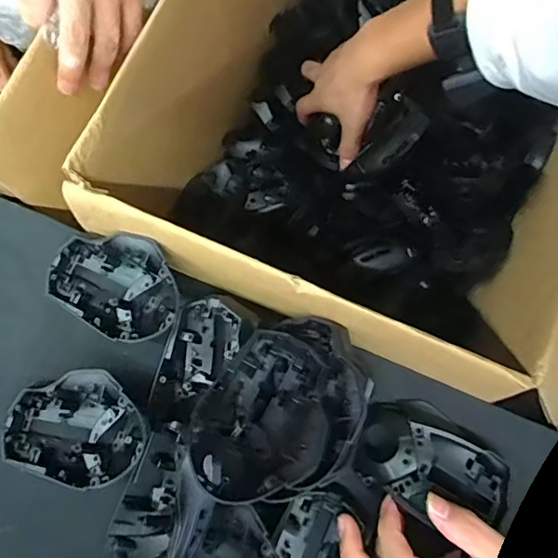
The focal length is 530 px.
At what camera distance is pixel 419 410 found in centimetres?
40.3

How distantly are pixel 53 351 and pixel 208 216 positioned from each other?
25.9cm

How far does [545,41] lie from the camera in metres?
0.32

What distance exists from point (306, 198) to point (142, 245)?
31.7 centimetres

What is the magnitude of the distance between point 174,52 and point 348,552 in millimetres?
422

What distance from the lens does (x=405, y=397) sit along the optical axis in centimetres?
40.7

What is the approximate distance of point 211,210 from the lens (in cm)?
62.1

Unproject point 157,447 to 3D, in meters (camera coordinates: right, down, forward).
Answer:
(-0.083, 0.116, 0.365)

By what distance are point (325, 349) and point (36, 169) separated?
11.25 inches

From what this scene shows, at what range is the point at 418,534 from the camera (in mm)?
361

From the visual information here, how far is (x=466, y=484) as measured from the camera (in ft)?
1.18

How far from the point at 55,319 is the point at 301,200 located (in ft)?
1.13

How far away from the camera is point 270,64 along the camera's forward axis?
0.66 meters

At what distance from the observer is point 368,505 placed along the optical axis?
376 mm

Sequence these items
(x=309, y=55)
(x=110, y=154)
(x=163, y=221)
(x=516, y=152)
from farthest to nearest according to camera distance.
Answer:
1. (x=309, y=55)
2. (x=516, y=152)
3. (x=110, y=154)
4. (x=163, y=221)

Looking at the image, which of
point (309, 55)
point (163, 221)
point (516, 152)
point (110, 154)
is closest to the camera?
point (163, 221)

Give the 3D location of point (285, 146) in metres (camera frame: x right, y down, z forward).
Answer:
(0.009, -0.167, 0.672)

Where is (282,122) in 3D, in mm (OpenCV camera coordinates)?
(4, -195, 660)

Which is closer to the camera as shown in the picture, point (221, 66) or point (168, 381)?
point (168, 381)

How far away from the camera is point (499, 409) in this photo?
1.318 ft

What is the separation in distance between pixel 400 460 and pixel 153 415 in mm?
174

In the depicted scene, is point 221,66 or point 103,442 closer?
point 103,442
